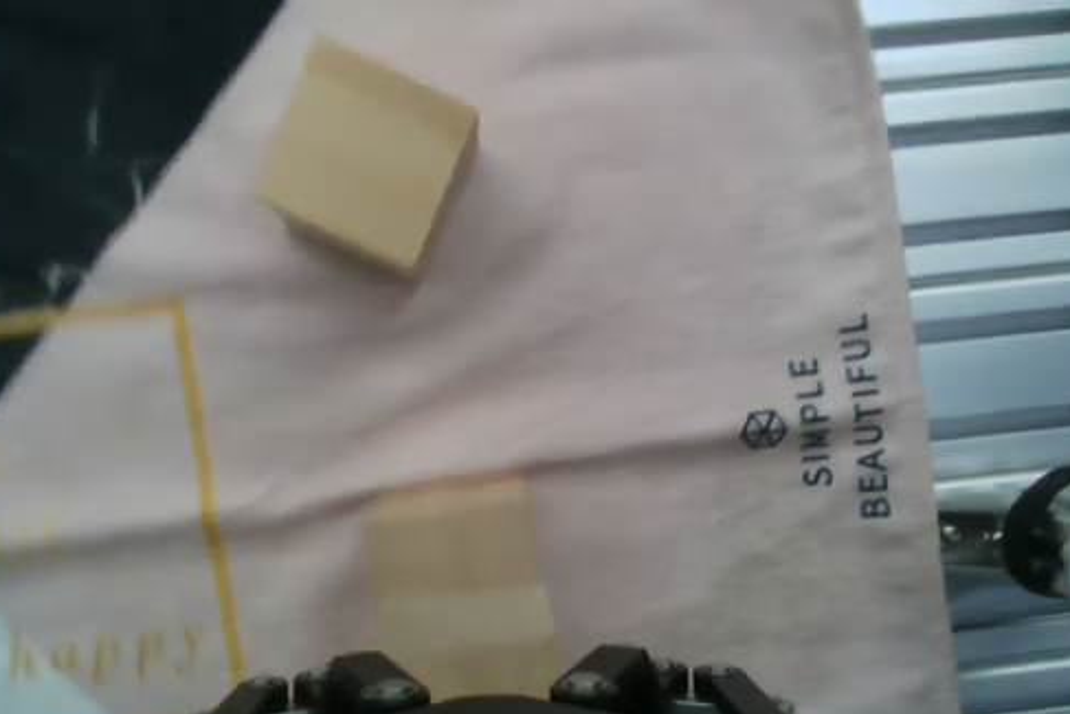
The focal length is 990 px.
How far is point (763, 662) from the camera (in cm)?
41.1
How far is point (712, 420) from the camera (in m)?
0.40
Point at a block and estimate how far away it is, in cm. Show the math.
Position in the image: (372, 152)
Endpoints: (282, 122), (452, 199)
Span in the image = sqrt((452 - 282)^2 + (199 - 122)^2) = 187 px
Physical span: about 6.3 cm
Distance = focal length * physical span / span in the image = 990 * 6.3 / 187 = 33.4 cm
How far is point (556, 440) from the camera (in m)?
0.40
